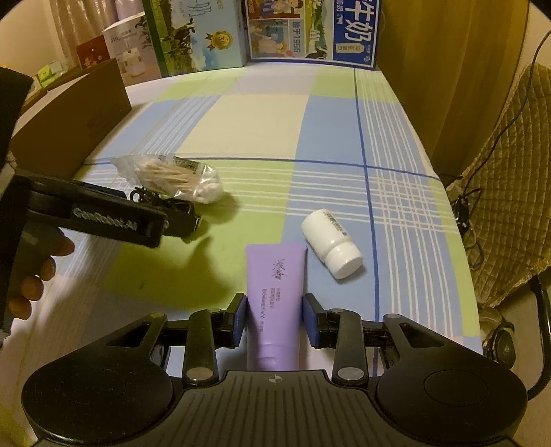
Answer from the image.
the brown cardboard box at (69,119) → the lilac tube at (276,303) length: 38 centimetres
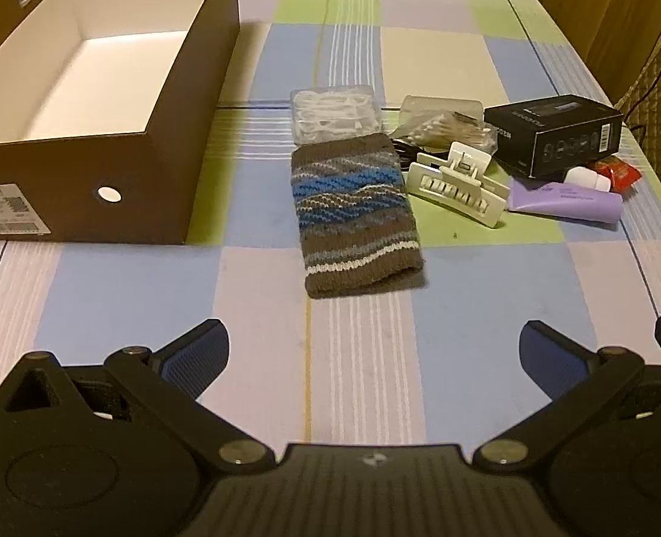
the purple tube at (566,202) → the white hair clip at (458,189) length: 10 centimetres
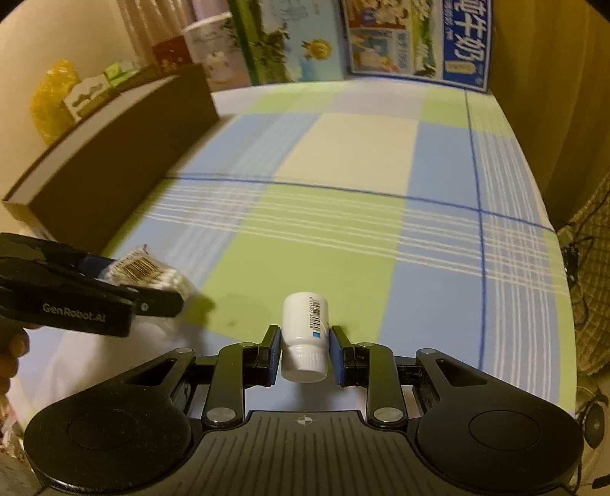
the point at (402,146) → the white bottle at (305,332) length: 27 centimetres
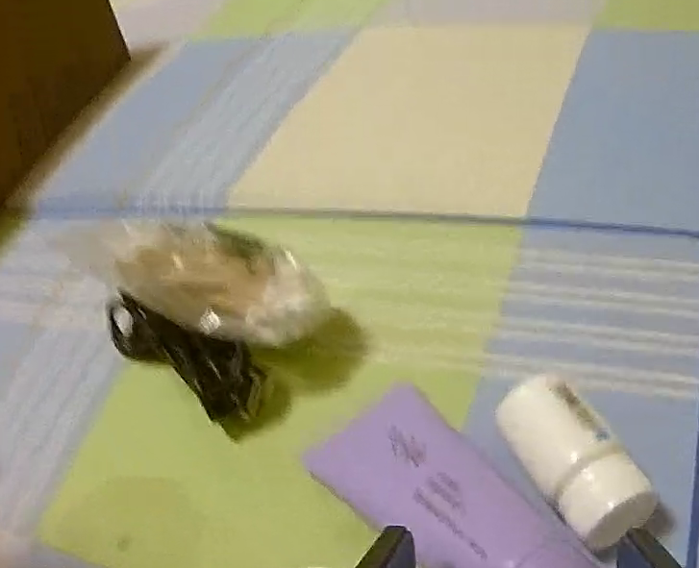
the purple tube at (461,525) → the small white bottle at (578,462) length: 3 centimetres
